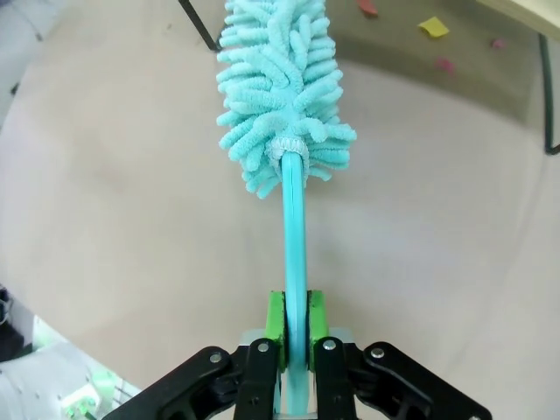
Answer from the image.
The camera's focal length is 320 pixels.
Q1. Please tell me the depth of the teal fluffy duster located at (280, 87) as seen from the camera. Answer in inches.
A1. 5.5 inches.

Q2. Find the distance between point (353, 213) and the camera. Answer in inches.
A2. 11.2 inches.

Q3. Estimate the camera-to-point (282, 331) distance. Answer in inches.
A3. 4.6 inches.

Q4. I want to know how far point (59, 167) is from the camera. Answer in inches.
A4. 13.8 inches.

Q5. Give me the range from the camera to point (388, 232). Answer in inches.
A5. 11.0 inches.

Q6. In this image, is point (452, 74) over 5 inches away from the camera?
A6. Yes.

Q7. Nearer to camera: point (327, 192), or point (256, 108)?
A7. Point (256, 108).

